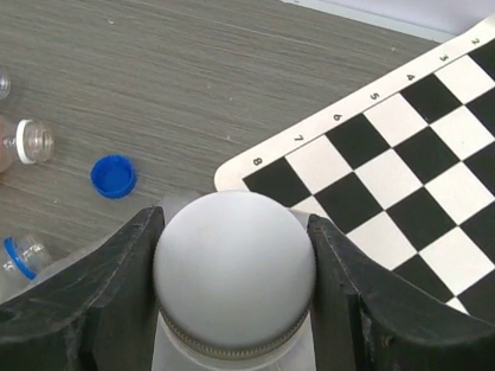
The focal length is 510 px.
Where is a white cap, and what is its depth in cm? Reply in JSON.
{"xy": [233, 262], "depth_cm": 12.1}
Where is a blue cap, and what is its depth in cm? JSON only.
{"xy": [111, 176], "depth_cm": 37.1}
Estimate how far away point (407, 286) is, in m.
0.09
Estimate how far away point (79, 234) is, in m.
0.36
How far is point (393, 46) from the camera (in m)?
0.43
